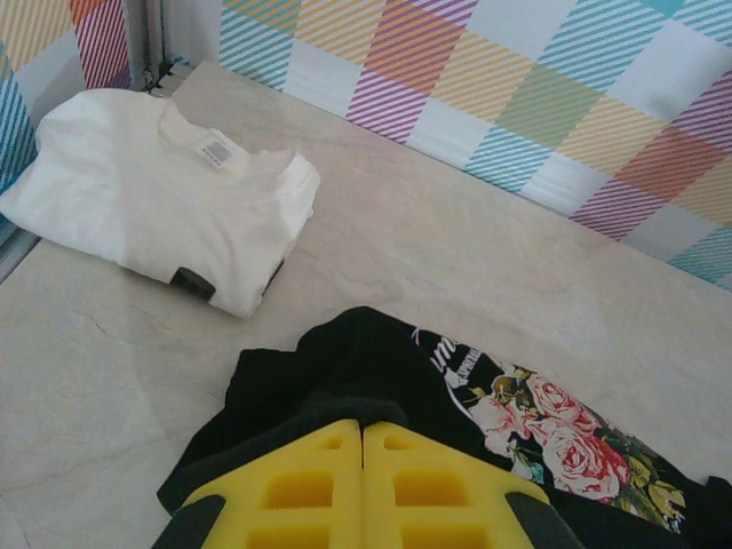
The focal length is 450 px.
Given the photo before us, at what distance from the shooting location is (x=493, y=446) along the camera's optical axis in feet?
1.25

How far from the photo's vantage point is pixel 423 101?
551mm

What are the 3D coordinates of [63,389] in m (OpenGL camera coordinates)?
(-0.219, -0.084, -0.329)

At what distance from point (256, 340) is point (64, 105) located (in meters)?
0.27

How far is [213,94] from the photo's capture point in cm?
54.2

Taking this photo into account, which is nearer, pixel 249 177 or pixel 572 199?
pixel 249 177

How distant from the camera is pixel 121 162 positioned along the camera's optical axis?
398 mm

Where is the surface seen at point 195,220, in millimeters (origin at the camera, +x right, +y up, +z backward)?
(-141, 48, -385)

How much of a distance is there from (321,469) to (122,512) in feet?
1.01

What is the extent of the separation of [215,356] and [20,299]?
158mm

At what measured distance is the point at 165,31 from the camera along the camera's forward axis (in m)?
0.55

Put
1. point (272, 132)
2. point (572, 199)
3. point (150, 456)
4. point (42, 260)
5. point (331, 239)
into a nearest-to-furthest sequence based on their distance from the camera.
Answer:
point (150, 456), point (42, 260), point (331, 239), point (272, 132), point (572, 199)

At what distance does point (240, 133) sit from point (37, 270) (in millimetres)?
257

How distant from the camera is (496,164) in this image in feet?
1.96

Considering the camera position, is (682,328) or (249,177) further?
(682,328)

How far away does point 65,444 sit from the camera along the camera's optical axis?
312mm

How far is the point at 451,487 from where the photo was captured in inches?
2.78

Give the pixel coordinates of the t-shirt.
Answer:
[355,366]
